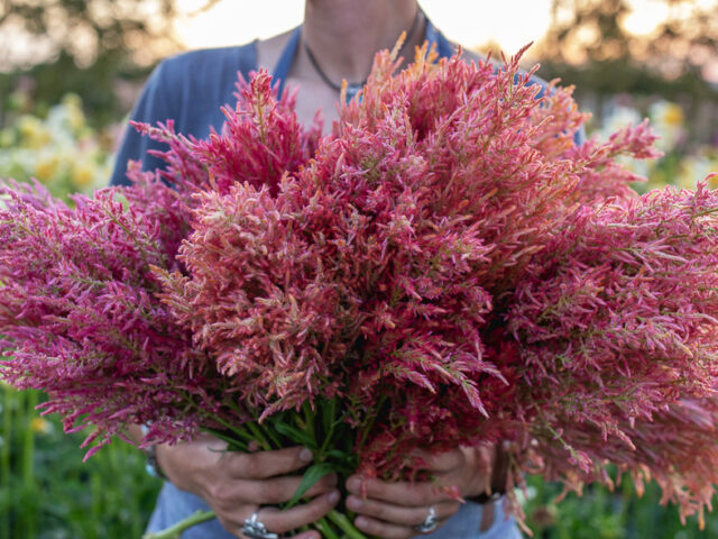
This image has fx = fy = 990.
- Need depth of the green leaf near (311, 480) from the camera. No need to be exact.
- 0.70m
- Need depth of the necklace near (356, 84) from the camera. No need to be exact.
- 0.95m
